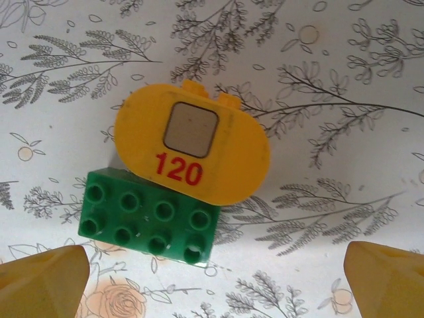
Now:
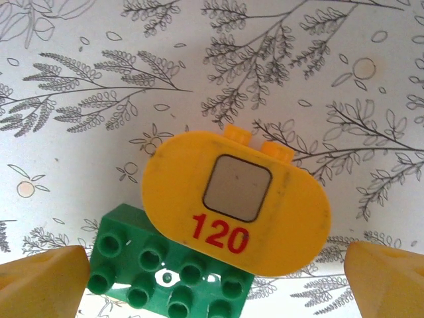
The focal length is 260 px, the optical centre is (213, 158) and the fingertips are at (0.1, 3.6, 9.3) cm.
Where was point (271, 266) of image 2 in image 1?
[222, 195]
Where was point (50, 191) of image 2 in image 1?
[46, 154]
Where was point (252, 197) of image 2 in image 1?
[203, 136]
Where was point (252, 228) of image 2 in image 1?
[204, 163]
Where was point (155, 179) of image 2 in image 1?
[125, 125]
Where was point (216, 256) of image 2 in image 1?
[177, 188]
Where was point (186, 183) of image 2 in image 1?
[149, 127]
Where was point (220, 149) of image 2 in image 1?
[176, 97]
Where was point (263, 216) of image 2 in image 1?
[213, 152]
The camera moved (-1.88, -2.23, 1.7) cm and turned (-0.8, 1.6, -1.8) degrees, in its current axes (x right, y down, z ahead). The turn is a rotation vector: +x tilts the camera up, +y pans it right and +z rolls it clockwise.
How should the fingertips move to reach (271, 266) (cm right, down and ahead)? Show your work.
Match in image 1: (222, 195)
Lens distortion: small
Without the rotation = (222, 195) rotated by (0.8, -1.6, 1.8) degrees = (214, 191)
Shift in y = 191 - 266 = -75 px
Pixels from centre = 191 - 158 = 33 px
Depth = (focal length * move down - pixels from centre * move ahead) / shift = (260 * (-2.23) - 33 * 1.7) / (-75) = (-579.8 - 56.1) / (-75) = -635.9 / (-75) = 8.5 cm
Right of the camera = (x - centre x) * depth / focal length = (271 - 213) * 8.5 / 260 = 1.9 cm
Down from the camera = (y - centre y) * depth / focal length = (266 - 158) * 8.5 / 260 = 3.5 cm
From the fingertips = (right, down, depth) - fingertips = (1.9, 3.5, 8.5) - (0.1, 3.6, 9.3) = (1.8, -0.1, -0.8) cm
Between the fingers? yes
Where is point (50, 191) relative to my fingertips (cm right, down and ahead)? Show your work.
Match in image 1: (46, 154)
Lens distortion: small
Without the rotation = (46, 154) rotated by (0.8, -1.6, 1.8) degrees = (36, 145)
Shift in y = 145 - 191 = -46 px
Pixels from centre = 145 - 158 = -13 px
Depth = (focal length * move down - pixels from centre * move ahead) / shift = (260 * (-2.23) - (-13) * 1.7) / (-46) = (-579.8 - (-22.1)) / (-46) = -557.7 / (-46) = 12.1 cm
Right of the camera = (x - centre x) * depth / focal length = (50 - 213) * 12.1 / 260 = -7.6 cm
Down from the camera = (y - centre y) * depth / focal length = (191 - 158) * 12.1 / 260 = 1.5 cm
From the fingertips = (right, down, depth) - fingertips = (-7.6, 1.5, 12.1) - (0.1, 3.6, 9.3) = (-7.7, -2.1, 2.8) cm
Between the fingers? no
